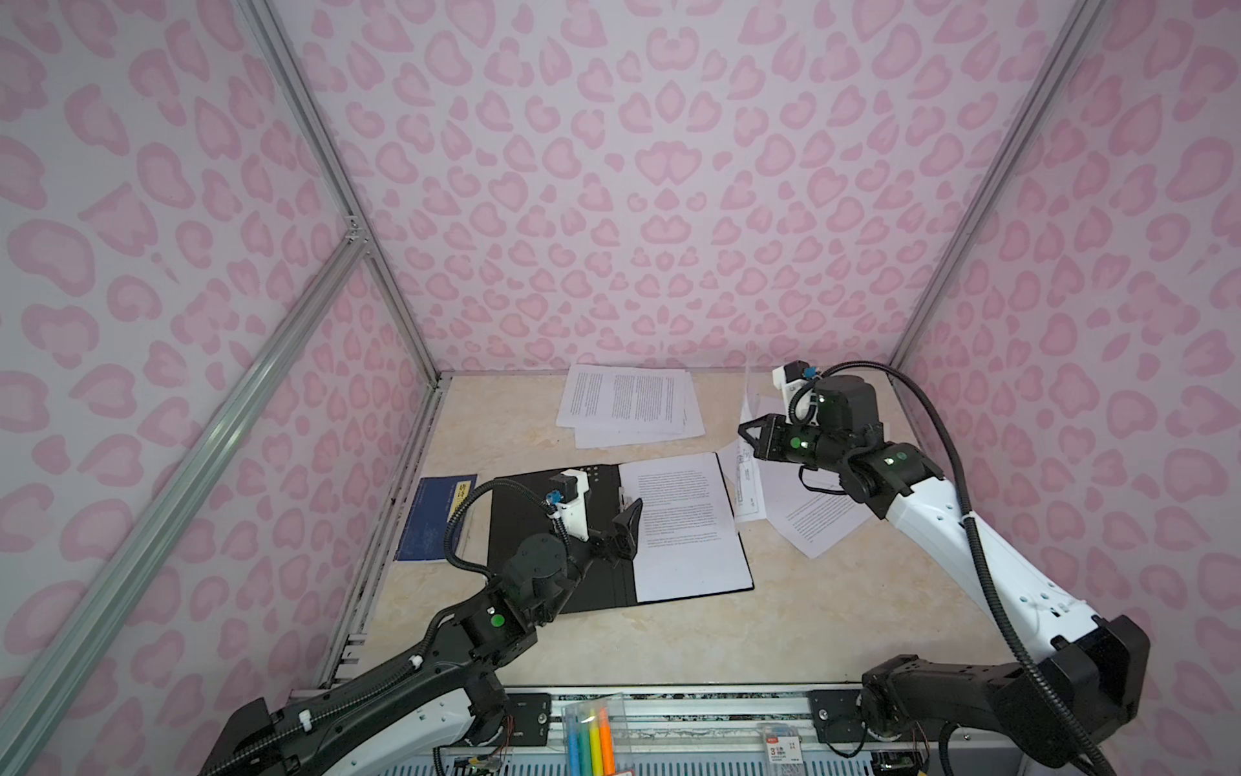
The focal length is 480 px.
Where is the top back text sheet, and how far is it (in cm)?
(592, 398), 118.0 cm
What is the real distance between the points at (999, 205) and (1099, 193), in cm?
19.1
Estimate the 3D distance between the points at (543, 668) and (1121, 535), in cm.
89.5
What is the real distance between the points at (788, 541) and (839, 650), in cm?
19.8
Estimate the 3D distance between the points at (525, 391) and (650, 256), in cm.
45.2
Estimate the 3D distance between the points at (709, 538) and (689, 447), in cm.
22.1
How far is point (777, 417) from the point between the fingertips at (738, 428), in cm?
11.2
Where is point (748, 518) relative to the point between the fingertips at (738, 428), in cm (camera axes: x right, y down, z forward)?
0.8, 13.6, -3.6
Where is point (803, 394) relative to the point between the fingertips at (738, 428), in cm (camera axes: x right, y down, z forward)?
6.5, -5.0, -11.7
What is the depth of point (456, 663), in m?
0.52
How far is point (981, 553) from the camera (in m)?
0.45
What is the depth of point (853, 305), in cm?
112.1
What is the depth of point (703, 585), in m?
0.87
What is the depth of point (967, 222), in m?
0.94
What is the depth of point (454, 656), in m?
0.52
